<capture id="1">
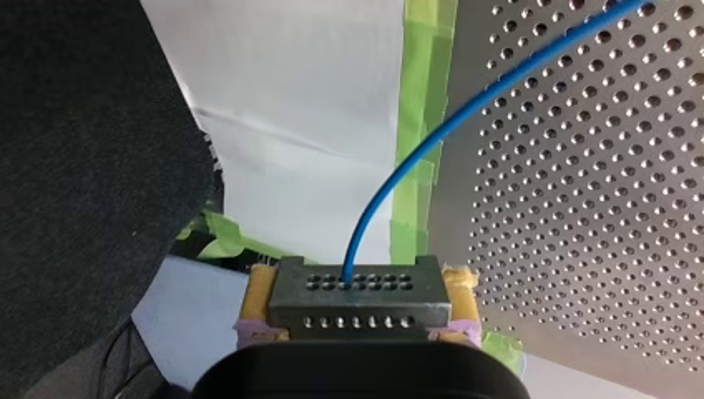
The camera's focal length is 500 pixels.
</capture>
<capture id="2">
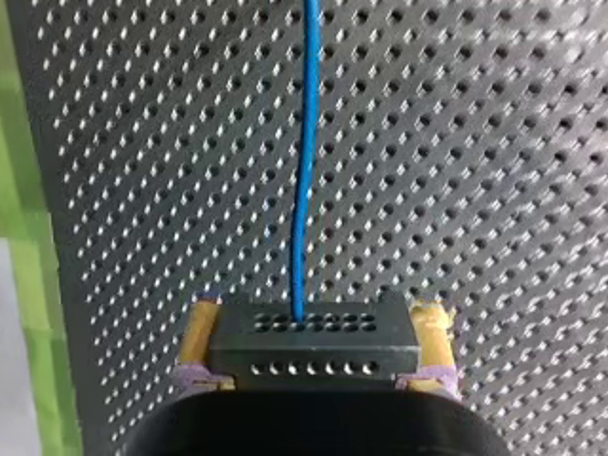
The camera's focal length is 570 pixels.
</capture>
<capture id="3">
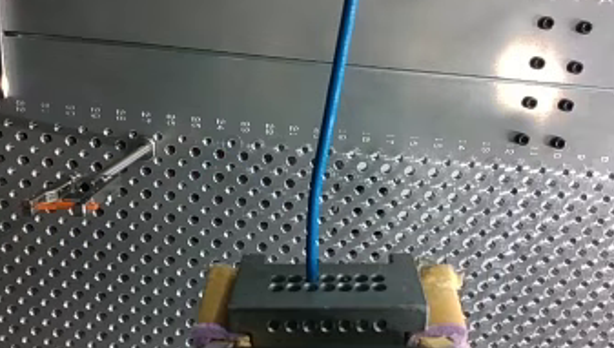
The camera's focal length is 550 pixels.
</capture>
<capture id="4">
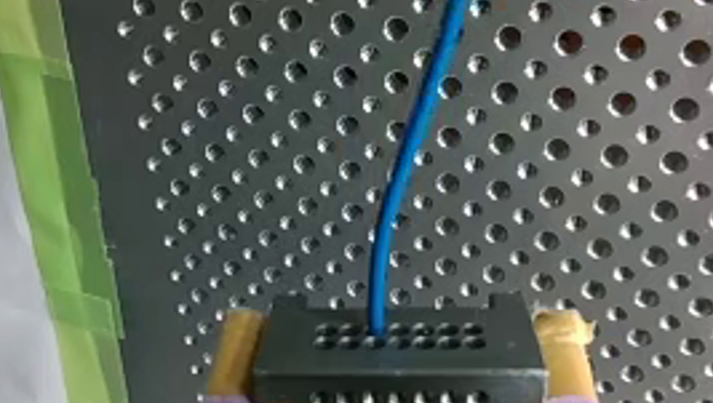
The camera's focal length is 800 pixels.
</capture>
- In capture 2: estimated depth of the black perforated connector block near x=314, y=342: 110 millimeters
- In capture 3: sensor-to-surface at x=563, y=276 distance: 481 millimeters
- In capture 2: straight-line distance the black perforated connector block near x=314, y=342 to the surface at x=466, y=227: 283 millimeters
